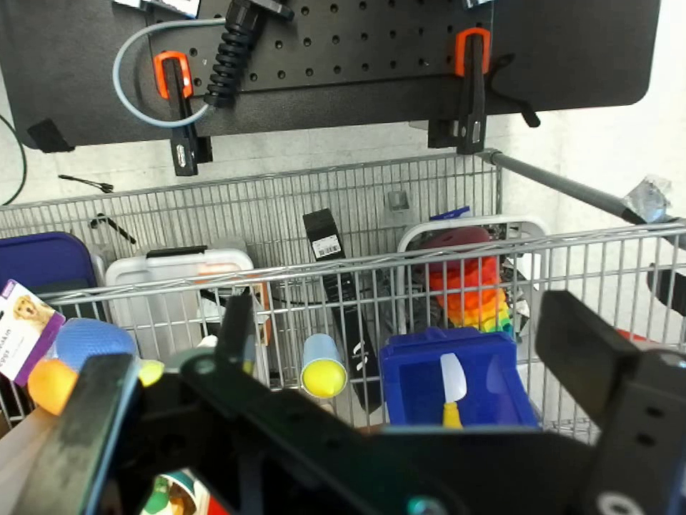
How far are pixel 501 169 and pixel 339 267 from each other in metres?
0.715

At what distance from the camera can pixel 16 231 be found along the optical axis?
1214mm

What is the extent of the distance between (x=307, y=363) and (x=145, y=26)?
14.33 inches

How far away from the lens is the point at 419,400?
0.634m

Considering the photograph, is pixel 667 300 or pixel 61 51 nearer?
pixel 61 51

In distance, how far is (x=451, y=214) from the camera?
1168 millimetres

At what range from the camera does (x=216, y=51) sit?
456 millimetres

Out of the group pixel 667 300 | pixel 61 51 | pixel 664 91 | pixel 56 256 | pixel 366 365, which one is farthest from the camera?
pixel 664 91

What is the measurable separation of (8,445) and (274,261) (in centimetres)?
77.7

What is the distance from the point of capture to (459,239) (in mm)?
1073

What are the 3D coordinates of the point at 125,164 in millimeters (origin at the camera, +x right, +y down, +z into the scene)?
(-518, -221, 1211)

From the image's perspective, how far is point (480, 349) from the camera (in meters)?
0.554

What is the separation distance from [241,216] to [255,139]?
0.607 feet

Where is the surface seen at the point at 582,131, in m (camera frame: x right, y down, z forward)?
(0.565, -0.298, 1.291)

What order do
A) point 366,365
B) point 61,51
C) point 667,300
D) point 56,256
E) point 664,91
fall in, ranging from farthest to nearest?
point 664,91 → point 366,365 → point 56,256 → point 667,300 → point 61,51

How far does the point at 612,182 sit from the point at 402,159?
553 mm

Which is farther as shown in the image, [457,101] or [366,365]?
[366,365]

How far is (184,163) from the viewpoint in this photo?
465 millimetres

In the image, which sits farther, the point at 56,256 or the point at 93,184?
the point at 93,184

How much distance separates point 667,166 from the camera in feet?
4.386

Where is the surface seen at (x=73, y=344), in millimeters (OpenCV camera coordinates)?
(-284, 92, 533)

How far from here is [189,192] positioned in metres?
1.207

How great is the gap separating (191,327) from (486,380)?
23.50 inches
